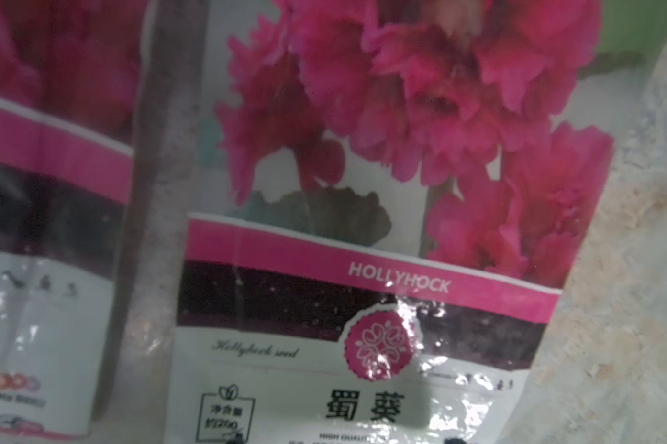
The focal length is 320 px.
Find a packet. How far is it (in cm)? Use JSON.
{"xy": [411, 124], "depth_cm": 7.9}
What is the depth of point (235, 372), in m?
0.091
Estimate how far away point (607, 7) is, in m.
0.080
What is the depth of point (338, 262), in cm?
8.7
